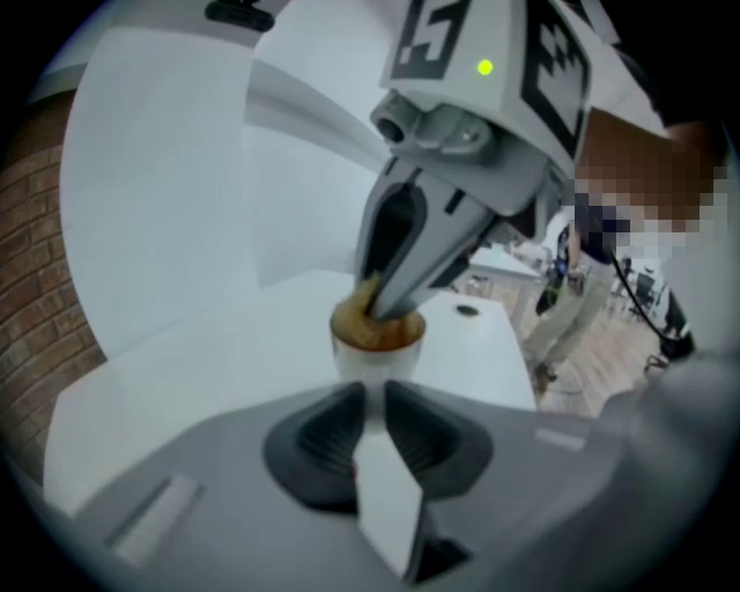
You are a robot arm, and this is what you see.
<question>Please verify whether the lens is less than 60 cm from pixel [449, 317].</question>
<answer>yes</answer>
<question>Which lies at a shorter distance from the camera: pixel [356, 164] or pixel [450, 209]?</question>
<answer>pixel [450, 209]</answer>
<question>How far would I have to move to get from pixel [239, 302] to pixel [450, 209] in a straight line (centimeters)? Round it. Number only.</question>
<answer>47</answer>
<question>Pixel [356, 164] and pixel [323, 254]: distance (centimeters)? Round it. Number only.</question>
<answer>65</answer>
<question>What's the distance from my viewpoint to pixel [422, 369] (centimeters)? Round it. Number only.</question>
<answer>21</answer>
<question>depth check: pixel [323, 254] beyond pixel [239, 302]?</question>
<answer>yes</answer>
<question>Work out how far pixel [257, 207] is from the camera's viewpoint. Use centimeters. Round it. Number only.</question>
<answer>53</answer>
